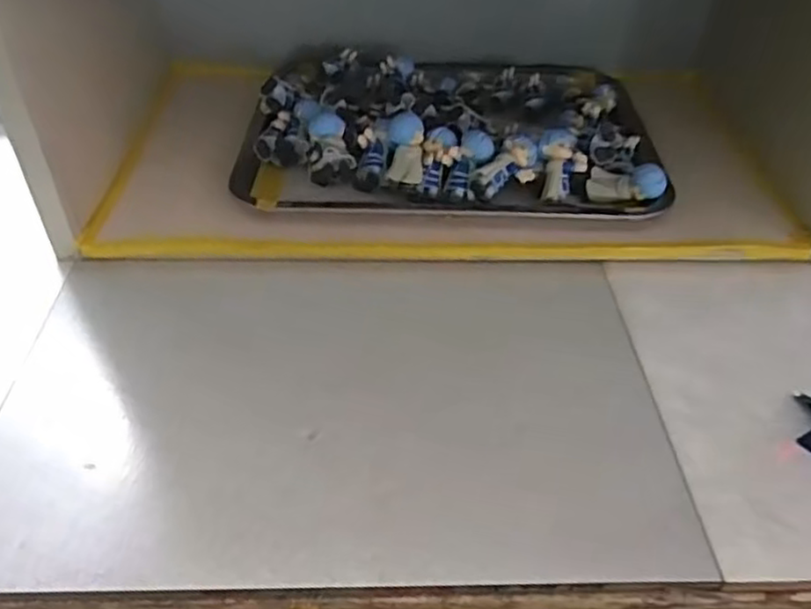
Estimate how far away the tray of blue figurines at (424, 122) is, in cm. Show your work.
Endpoints: (230, 170), (671, 182)
Actual size: about 38.8 cm
Size in pixels = sqrt((671 - 230)^2 + (182 - 170)^2) = 441 px
Focal length: about 700 px
Depth = focal length * actual size / size in pixels = 700 * 38.8 / 441 = 61.6 cm
